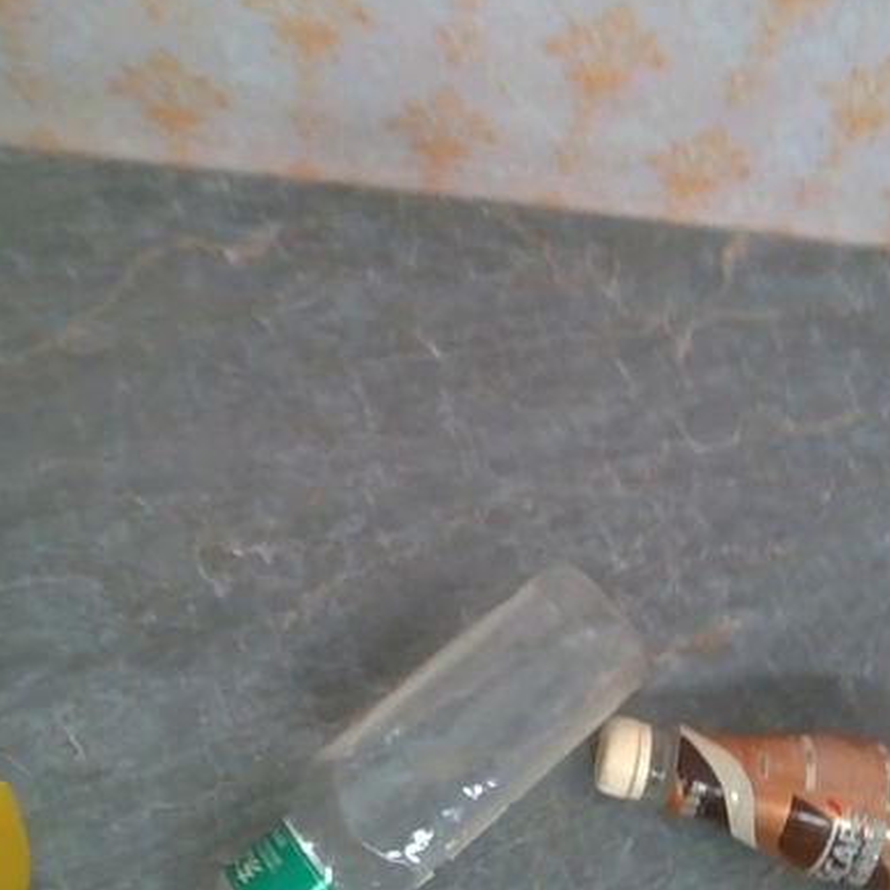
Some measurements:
the brown coffee bottle at column 808, row 805 L/R of the fingertips	Right.
the brown coffee bottle at column 808, row 805 forward distance from tips along the tool axis	20 centimetres.
